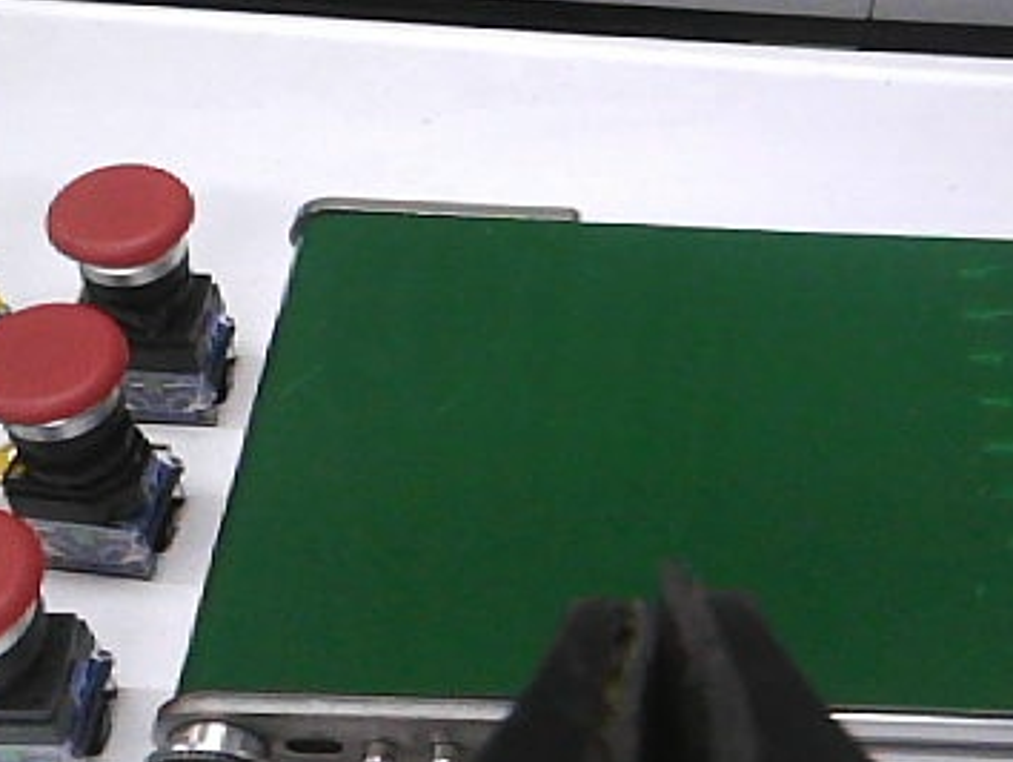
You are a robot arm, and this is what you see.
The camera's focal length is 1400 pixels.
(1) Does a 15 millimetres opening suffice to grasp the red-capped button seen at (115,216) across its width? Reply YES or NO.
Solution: NO
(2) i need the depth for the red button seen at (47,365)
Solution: Depth: 339 millimetres.
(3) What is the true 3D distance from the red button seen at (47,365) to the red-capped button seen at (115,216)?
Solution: About 53 millimetres apart.
